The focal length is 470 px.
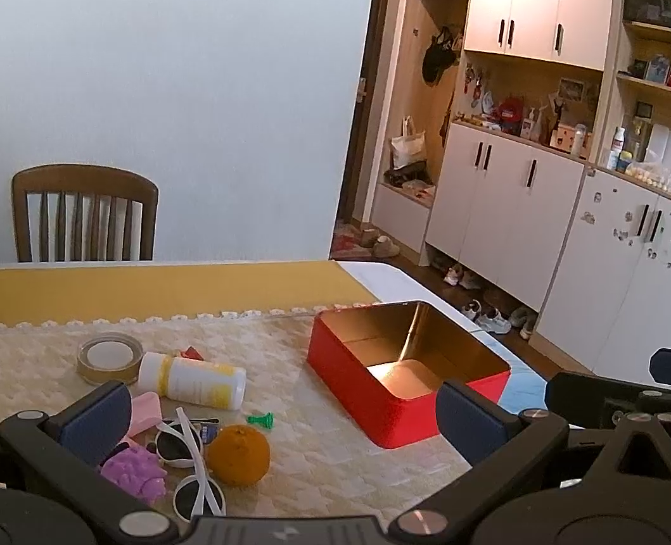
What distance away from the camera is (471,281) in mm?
2791

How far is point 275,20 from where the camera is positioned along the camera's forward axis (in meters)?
1.290

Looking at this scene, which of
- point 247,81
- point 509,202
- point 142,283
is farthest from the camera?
point 509,202

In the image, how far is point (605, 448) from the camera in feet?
0.254

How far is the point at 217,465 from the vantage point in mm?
358

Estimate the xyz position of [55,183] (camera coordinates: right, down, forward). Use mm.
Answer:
(-762, -247, 1125)

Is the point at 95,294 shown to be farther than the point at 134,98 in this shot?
No

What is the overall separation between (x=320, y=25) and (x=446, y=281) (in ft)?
6.267

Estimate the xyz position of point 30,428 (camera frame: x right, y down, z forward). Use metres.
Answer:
(-0.065, 0.034, 0.083)

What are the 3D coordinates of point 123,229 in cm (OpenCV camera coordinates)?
(-58.5, -12.1, 122.4)

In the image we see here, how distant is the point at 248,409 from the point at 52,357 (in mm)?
234

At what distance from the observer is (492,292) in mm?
2677

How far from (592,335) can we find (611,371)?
19.9cm

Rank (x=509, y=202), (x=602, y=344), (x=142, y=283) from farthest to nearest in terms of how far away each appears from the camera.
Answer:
(x=509, y=202) → (x=602, y=344) → (x=142, y=283)

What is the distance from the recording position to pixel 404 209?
10.531 ft

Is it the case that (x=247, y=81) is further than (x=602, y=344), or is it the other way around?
(x=602, y=344)

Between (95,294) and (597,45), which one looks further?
(597,45)

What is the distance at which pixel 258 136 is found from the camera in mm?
1428

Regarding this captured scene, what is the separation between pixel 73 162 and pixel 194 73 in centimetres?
43.6

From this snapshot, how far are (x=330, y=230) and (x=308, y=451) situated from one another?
1.316 m

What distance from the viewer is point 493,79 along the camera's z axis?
2723 mm

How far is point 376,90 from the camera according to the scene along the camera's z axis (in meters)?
3.223

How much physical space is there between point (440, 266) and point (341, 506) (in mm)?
2765
